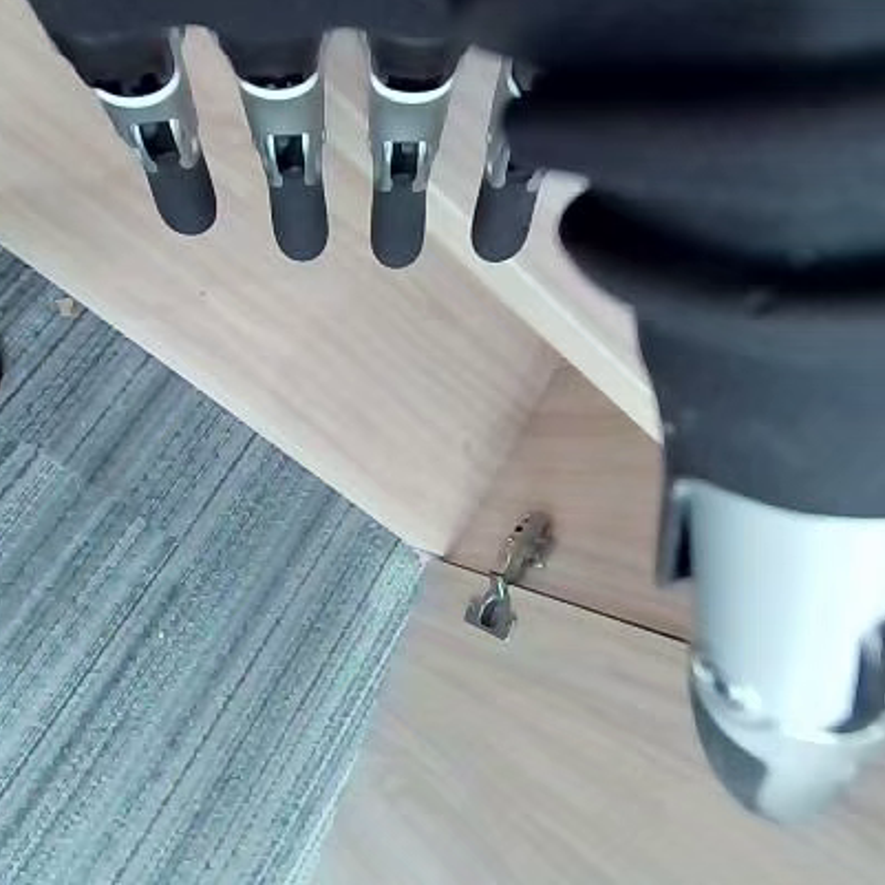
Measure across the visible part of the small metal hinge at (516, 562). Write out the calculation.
Physical size ≈ 10.4 cm
Opposite edges: (483, 630), (541, 514)
Apparent size = √((541 − 483)² + (630 − 514)²) = 130 px
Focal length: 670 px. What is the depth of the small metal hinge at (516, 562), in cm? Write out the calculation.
Distance from the camera = focal length × physical size / apparent size = 670 × 10.4 / 130 = 53.6 cm
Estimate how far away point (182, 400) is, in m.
0.60
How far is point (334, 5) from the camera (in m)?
0.07
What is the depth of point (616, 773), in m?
0.39
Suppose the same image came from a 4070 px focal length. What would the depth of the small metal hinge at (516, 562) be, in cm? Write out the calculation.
Distance from the camera = focal length × physical size / apparent size = 4070 × 10.4 / 130 = 325.6 cm
